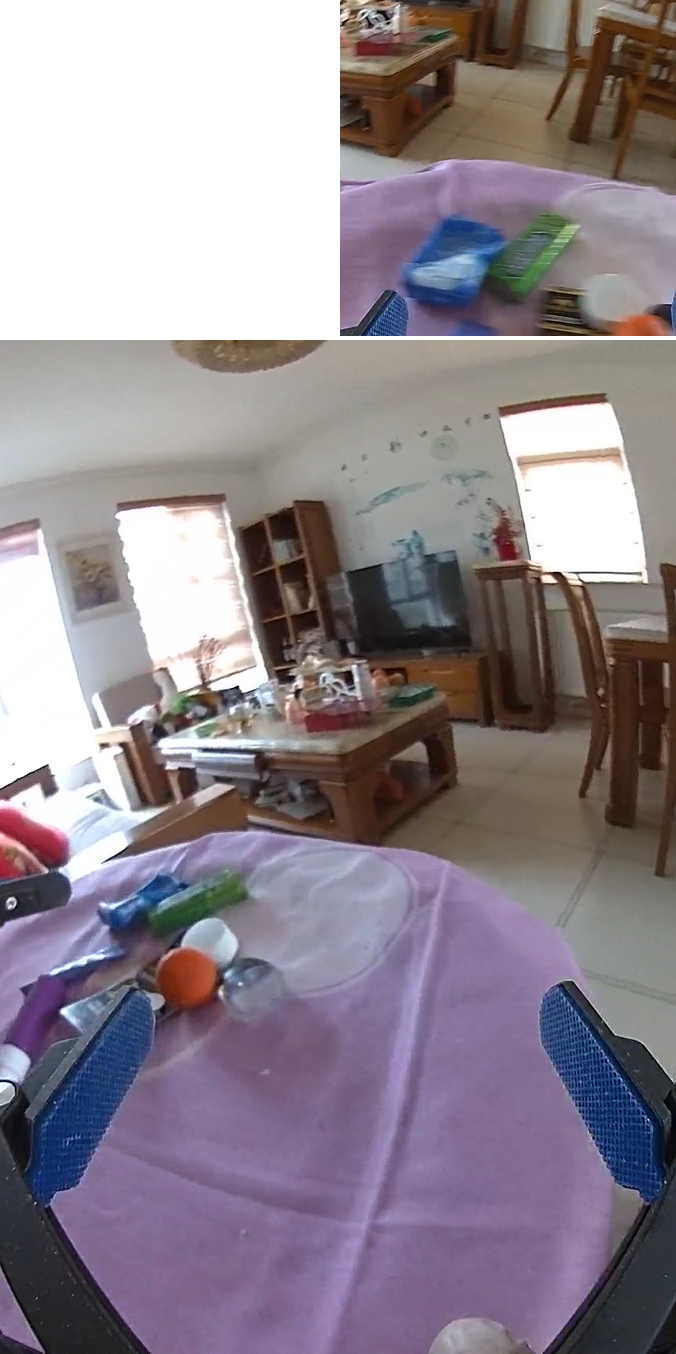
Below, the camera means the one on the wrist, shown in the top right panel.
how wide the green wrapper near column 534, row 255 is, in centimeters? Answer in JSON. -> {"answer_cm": 3.2}
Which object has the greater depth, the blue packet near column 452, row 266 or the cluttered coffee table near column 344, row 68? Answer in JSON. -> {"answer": "cluttered coffee table"}
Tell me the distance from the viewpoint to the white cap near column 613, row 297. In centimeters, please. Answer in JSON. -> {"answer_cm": 21.8}
